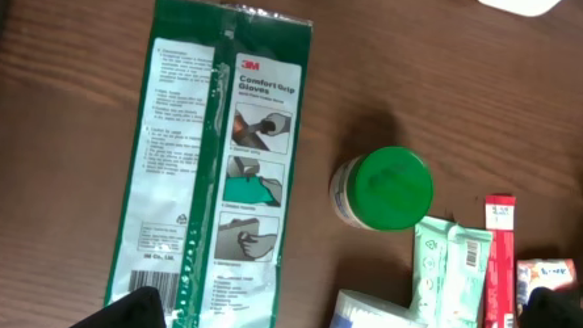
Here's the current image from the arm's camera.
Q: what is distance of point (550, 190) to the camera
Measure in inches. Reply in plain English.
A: From where the picture was taken, point (550, 190) is about 17.2 inches away.
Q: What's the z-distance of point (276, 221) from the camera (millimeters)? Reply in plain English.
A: The estimated depth of point (276, 221) from the camera is 376 millimeters.
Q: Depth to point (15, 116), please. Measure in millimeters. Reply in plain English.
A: The distance from the camera to point (15, 116) is 369 millimeters.
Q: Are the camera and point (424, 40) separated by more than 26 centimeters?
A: yes
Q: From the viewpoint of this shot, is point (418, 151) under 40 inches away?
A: yes
